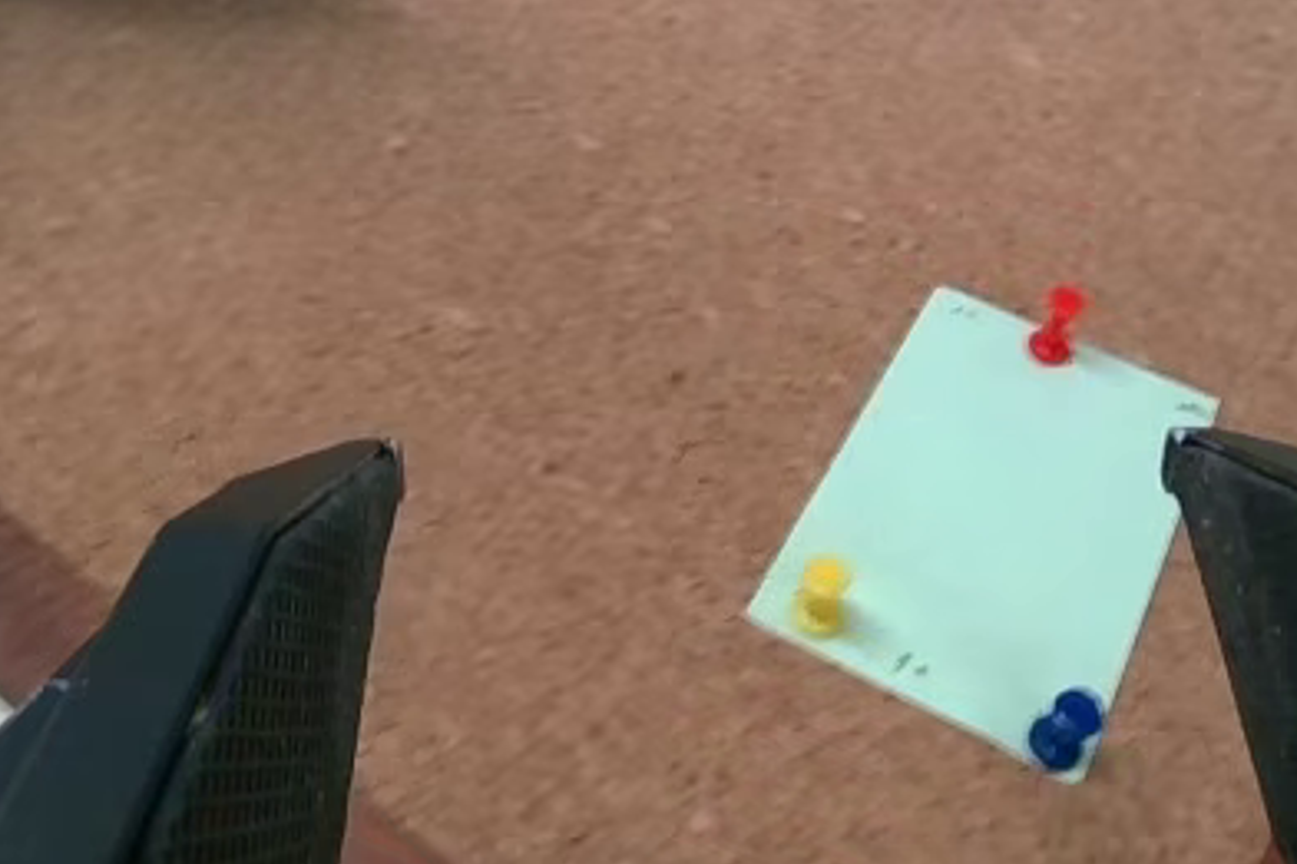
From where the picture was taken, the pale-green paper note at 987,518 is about 20.0 centimetres away.
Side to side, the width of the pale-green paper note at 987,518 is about 5.1 centimetres.
